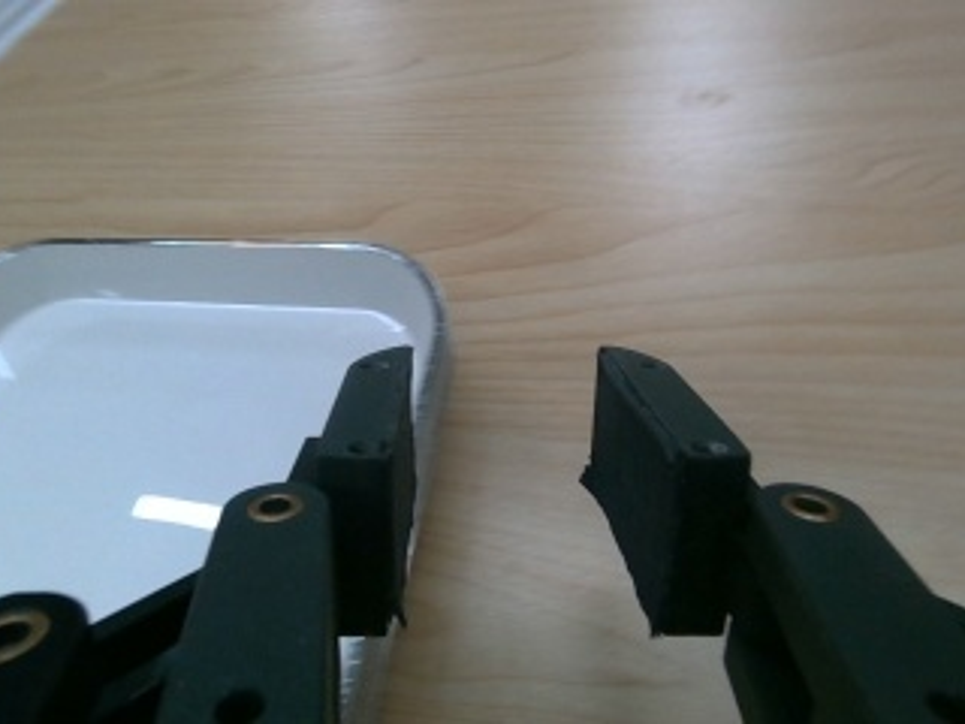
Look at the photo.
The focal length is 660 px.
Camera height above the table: 14.3 cm
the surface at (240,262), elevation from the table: 2.3 cm
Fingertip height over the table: 4.9 cm
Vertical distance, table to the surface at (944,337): 0.0 cm
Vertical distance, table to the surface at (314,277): 1.9 cm
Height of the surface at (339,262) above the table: 2.5 cm
